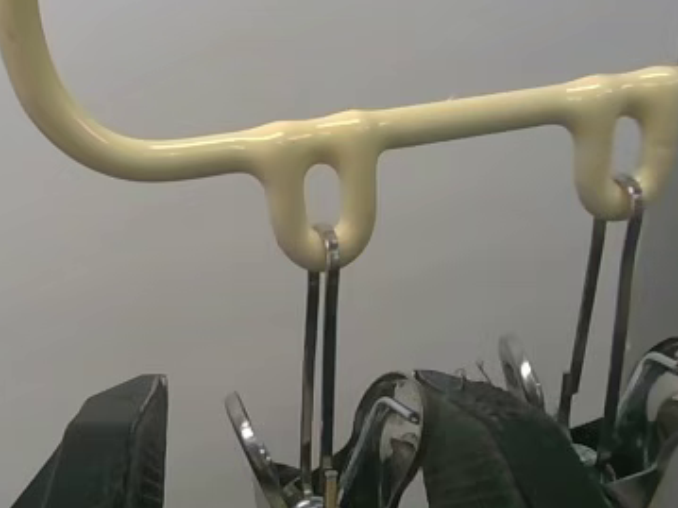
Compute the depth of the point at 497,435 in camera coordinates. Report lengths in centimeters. 7.9 cm
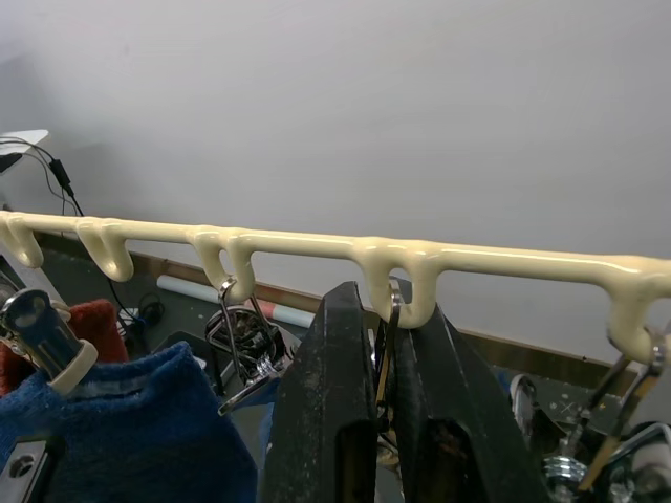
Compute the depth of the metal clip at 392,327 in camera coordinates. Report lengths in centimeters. 7.9 cm
